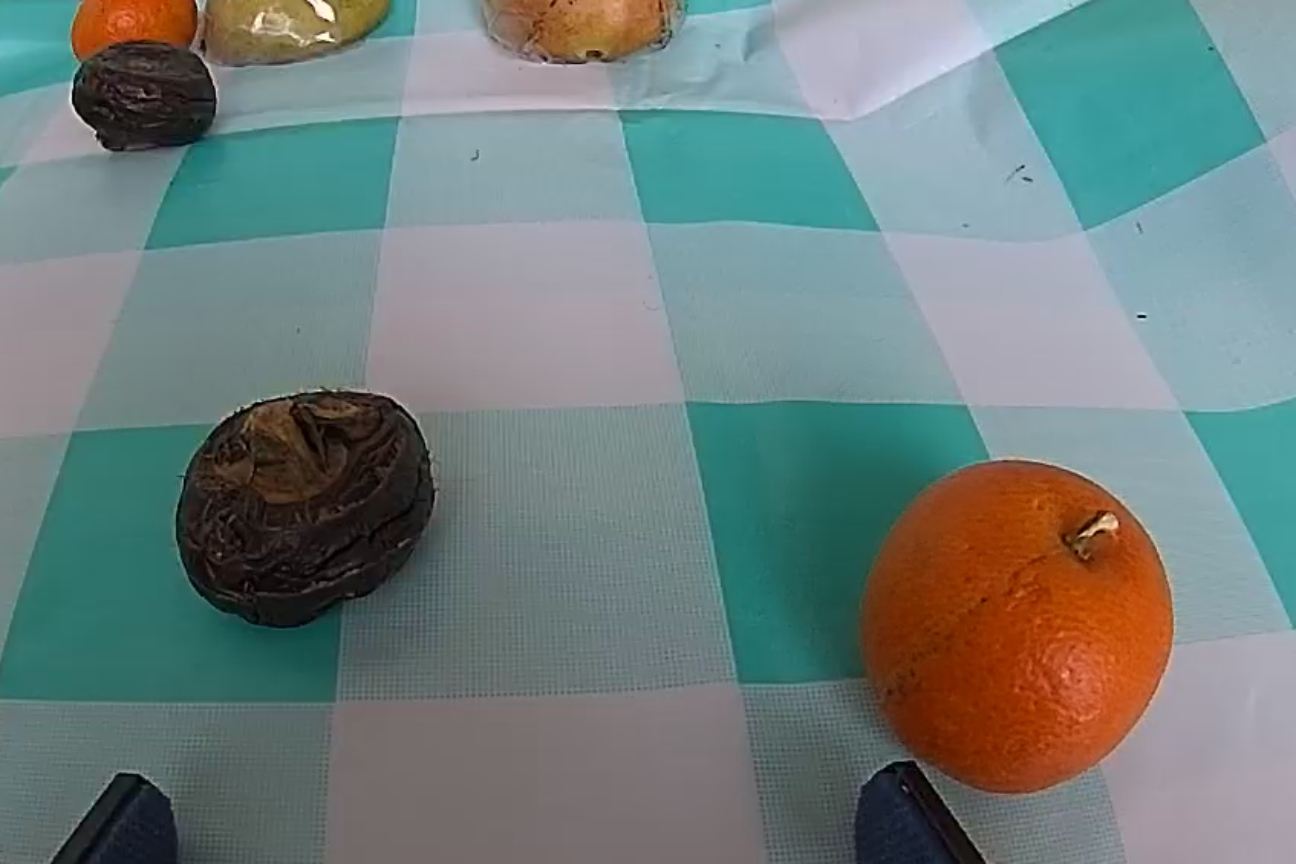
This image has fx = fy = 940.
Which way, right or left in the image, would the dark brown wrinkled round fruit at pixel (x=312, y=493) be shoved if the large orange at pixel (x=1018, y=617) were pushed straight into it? left
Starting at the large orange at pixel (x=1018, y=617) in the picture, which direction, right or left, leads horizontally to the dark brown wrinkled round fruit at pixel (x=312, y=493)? left
